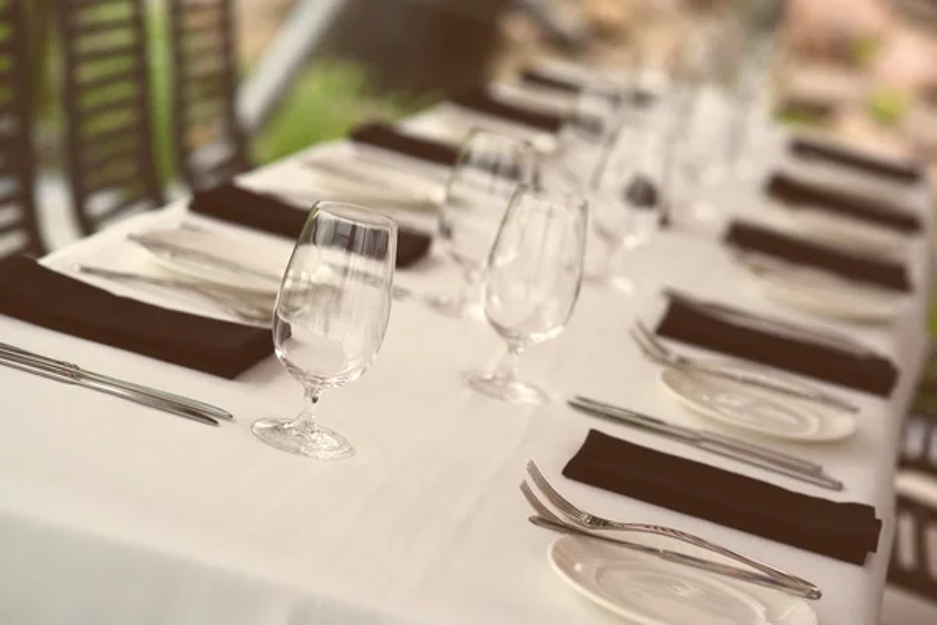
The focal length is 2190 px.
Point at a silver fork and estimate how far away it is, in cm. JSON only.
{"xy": [661, 530], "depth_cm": 133.4}
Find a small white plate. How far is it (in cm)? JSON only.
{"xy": [756, 408], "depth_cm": 166.6}
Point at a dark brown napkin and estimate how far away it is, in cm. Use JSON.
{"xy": [725, 499], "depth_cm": 143.2}
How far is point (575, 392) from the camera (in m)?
1.631
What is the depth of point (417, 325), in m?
1.697
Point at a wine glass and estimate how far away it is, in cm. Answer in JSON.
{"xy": [331, 317], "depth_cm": 132.1}
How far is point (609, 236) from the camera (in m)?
1.942
